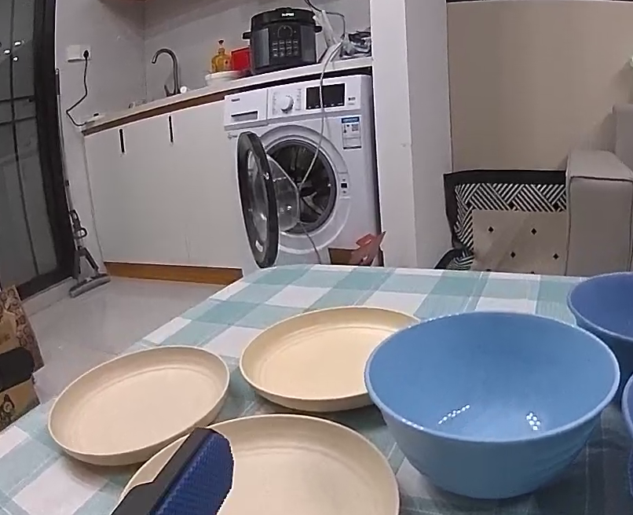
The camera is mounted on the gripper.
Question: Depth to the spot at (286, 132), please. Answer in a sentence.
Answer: The spot at (286, 132) is at a depth of 66.2 inches.

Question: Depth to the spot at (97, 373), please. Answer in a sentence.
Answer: The spot at (97, 373) is at a depth of 19.3 inches.

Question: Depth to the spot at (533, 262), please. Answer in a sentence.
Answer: The spot at (533, 262) is at a depth of 73.7 inches.

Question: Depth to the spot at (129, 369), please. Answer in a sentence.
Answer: The spot at (129, 369) is at a depth of 20.0 inches.

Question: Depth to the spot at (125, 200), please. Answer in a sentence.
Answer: The spot at (125, 200) is at a depth of 93.9 inches.

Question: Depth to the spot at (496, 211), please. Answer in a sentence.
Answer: The spot at (496, 211) is at a depth of 75.4 inches.

